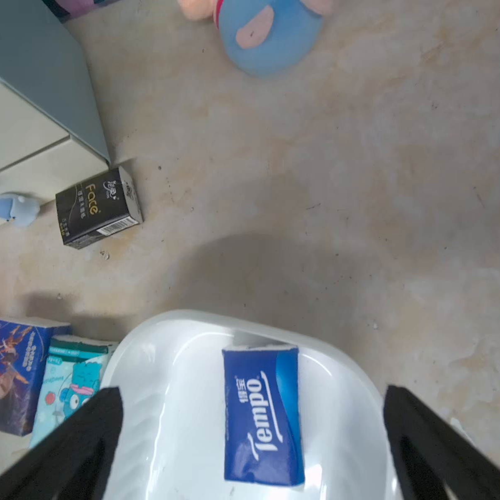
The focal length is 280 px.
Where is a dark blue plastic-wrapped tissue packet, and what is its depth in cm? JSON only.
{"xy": [261, 370], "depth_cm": 17.9}
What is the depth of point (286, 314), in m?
0.218
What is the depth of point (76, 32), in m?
0.307
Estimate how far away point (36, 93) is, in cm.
18.5
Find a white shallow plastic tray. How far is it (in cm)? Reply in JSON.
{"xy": [166, 363], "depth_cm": 21.5}
